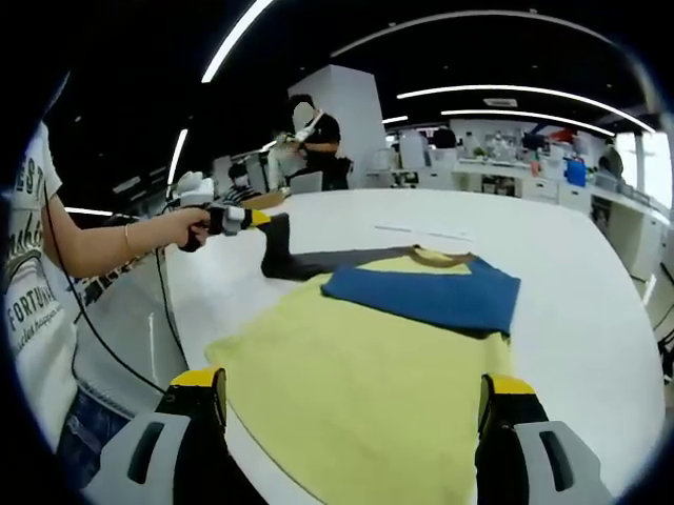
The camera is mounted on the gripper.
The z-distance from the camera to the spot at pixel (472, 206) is 69.8 centimeters.
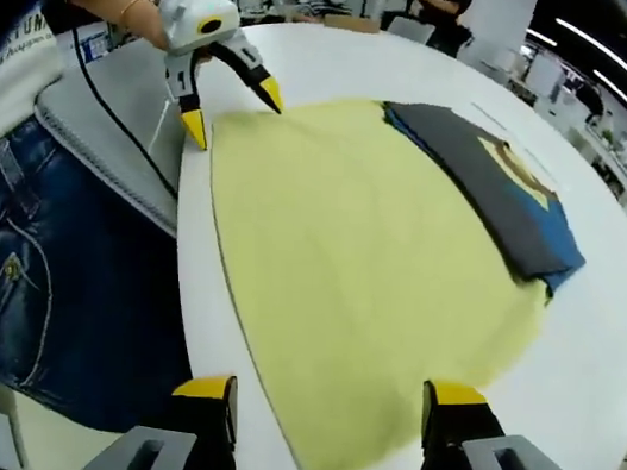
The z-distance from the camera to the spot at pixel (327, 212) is 19.5 centimeters.
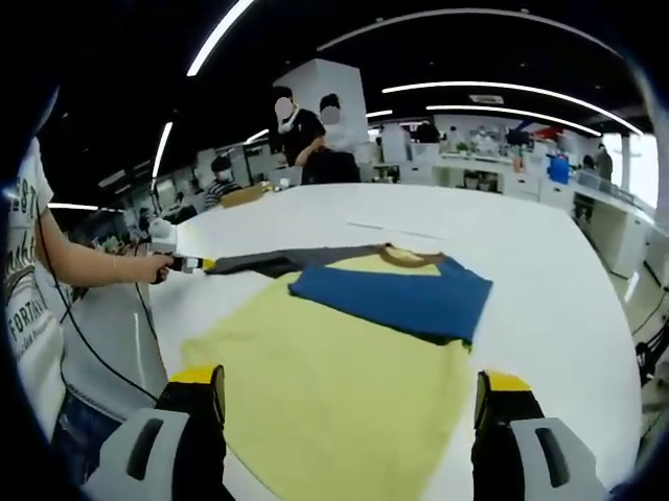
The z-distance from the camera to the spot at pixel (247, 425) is 17.1 centimeters.
